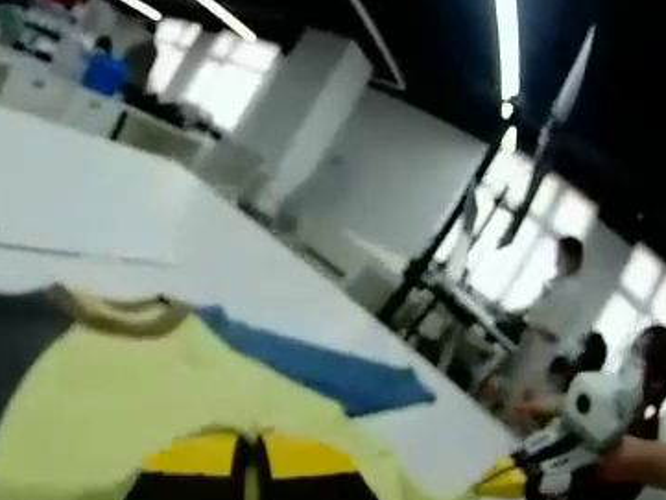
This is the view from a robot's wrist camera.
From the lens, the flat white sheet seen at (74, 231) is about 357 mm away.
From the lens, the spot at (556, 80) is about 2855 mm away.
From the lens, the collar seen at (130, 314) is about 287 mm away.
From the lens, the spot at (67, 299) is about 243 mm away.
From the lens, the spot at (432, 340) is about 2307 mm away.
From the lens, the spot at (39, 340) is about 196 mm away.
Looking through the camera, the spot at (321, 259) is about 4751 mm away.
